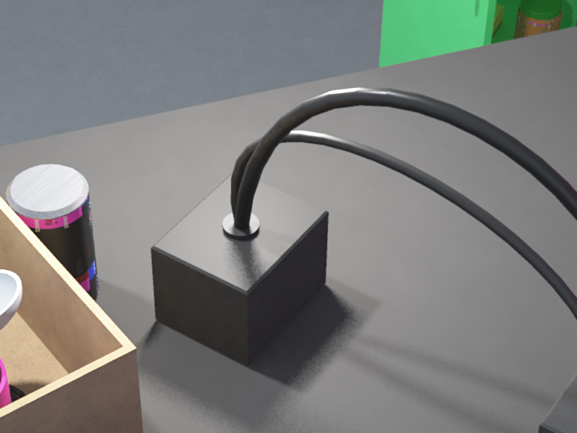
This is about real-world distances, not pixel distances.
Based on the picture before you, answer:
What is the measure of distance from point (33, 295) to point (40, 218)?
6.8cm

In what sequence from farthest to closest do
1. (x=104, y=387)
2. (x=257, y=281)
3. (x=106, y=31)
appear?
(x=106, y=31) > (x=257, y=281) > (x=104, y=387)

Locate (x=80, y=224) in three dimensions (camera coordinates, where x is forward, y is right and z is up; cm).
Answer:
(118.6, -16.7, -0.6)

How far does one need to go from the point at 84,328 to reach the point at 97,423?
0.078m

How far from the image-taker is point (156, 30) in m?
3.153

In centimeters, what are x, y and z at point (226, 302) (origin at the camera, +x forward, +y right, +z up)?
(117.2, -4.9, -6.8)

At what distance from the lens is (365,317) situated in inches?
49.24

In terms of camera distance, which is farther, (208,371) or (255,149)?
(208,371)

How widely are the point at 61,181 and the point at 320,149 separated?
0.314m

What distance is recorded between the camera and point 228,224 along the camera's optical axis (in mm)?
1201

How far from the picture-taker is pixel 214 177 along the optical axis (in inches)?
54.52

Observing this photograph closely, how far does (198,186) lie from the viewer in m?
1.374

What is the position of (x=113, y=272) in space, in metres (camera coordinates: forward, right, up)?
(1.288, -0.153, -0.049)

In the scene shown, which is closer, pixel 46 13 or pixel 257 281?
pixel 257 281

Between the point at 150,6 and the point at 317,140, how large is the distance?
216.7cm

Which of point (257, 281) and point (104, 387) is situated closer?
point (104, 387)

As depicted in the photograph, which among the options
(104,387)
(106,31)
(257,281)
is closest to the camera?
(104,387)

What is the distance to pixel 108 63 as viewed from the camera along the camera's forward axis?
10.053 ft

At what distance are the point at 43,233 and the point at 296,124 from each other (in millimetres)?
243

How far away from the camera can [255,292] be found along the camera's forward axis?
1.162m

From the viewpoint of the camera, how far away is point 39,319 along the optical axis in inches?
47.31

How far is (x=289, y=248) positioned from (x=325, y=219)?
5.2 centimetres

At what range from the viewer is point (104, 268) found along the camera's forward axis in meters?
1.291
